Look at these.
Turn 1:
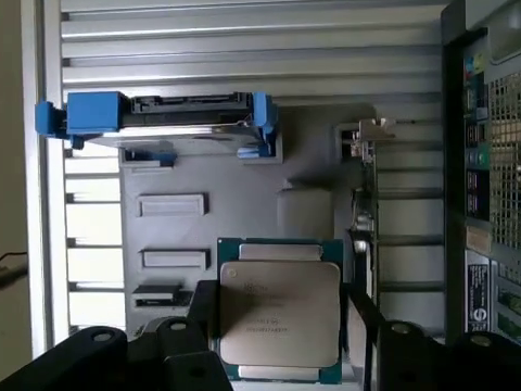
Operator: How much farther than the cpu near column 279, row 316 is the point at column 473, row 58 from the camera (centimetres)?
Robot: 17.7 cm
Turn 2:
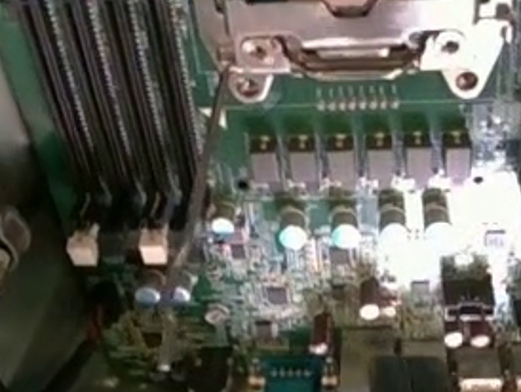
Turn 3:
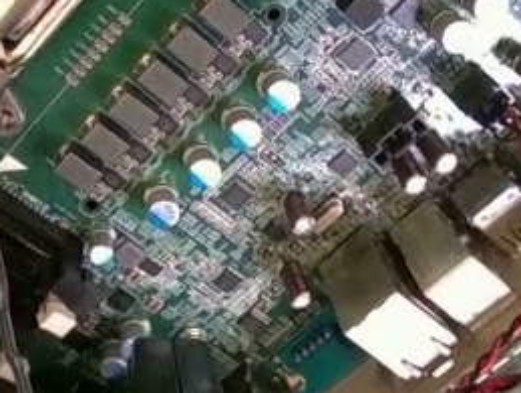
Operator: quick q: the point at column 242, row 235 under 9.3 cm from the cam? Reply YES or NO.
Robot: NO
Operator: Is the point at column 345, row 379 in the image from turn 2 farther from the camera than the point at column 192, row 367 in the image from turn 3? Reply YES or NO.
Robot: YES
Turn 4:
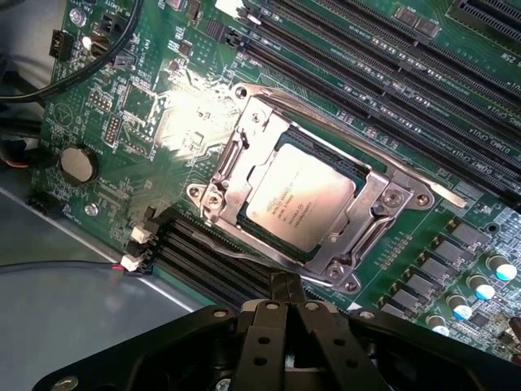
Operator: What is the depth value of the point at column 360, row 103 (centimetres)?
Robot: 13.2 cm
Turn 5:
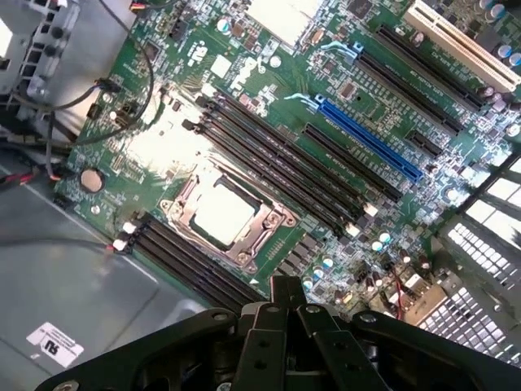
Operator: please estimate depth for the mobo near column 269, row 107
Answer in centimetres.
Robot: 24.5 cm
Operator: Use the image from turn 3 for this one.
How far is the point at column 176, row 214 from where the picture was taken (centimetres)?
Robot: 19.8 cm
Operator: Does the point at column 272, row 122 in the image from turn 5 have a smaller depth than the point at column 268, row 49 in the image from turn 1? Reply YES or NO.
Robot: YES
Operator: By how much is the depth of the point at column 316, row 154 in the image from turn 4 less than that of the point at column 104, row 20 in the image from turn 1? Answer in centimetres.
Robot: 21.6 cm
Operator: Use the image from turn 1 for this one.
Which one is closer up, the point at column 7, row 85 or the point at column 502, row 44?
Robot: the point at column 502, row 44
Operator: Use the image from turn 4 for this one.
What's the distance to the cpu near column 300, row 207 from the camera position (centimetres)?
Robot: 14.9 cm
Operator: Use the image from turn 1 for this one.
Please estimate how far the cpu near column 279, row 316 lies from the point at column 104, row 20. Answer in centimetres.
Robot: 32.5 cm
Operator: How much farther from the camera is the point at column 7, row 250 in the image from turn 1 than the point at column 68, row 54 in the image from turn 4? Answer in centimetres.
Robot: 108.2 cm
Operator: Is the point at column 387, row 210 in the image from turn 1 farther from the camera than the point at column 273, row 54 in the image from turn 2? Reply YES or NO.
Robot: YES
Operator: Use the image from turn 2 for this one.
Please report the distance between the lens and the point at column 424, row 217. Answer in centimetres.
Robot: 21.0 cm
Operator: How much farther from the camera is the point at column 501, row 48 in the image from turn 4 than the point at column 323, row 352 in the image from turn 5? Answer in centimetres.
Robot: 3.7 cm
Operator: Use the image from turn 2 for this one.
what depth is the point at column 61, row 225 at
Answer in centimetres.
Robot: 23.3 cm
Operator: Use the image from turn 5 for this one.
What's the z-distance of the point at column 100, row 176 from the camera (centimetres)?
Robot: 28.0 cm
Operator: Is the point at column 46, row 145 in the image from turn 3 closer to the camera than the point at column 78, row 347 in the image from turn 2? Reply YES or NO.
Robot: YES
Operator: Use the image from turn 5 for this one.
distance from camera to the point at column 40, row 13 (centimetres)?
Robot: 24.3 cm
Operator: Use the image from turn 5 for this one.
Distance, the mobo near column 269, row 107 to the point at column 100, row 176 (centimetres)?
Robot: 15.9 cm
